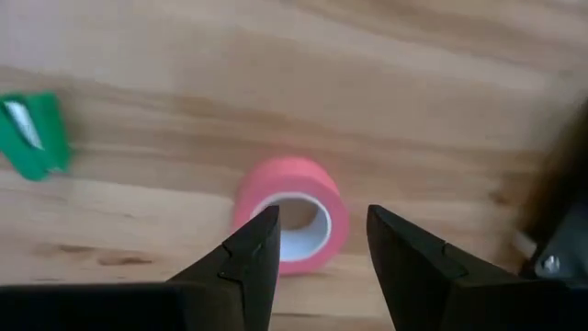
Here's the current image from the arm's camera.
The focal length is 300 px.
### Work out how far left or right the pink tape roll is from the claw. In centimetres, please.
It's 1.7 centimetres left.

### How far does the hand need to go straight ahead to be even with the pink tape roll? In centimetres, please.
Roughly 4.7 centimetres.

